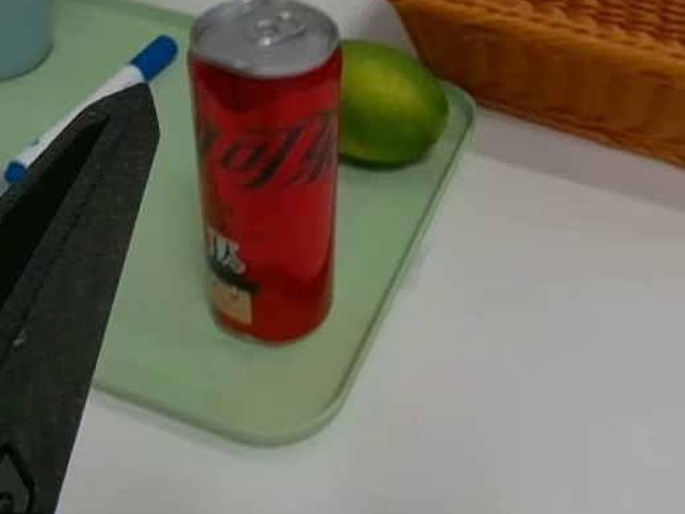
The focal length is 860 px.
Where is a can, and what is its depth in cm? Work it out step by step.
Pixel: (262, 168)
Opposite edges: (200, 170), (337, 170)
Size in pixels = 337 - 200 = 137 px
Physical size ≈ 5.2 cm
Distance from the camera = focal length * physical size / size in pixels = 860 * 5.2 / 137 = 32.6 cm
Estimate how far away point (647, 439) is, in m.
0.364
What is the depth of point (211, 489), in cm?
33.3
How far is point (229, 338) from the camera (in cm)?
38.6
